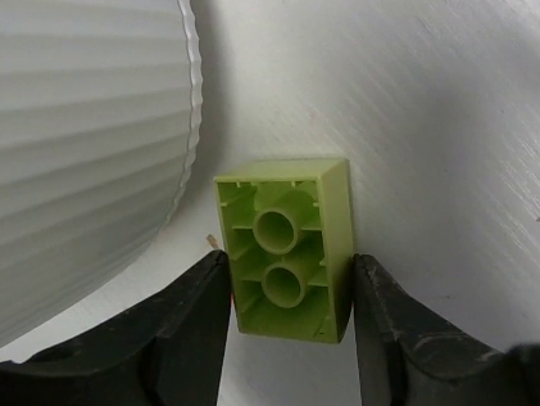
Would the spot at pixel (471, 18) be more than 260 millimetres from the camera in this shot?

no

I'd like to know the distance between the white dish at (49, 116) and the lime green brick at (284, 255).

71 millimetres

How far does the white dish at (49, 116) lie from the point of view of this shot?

91 millimetres

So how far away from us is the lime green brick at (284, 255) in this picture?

139 millimetres

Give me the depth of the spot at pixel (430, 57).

126 millimetres

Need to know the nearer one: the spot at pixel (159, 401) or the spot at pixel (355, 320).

the spot at pixel (159, 401)

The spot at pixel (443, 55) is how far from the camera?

124 millimetres

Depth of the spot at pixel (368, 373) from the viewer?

119 millimetres

